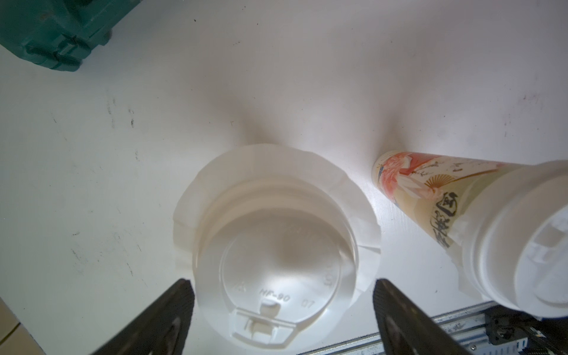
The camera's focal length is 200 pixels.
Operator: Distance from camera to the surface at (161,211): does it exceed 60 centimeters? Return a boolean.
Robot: False
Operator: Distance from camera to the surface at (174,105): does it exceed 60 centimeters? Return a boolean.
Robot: False
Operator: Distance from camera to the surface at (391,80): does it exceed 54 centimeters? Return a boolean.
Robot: False
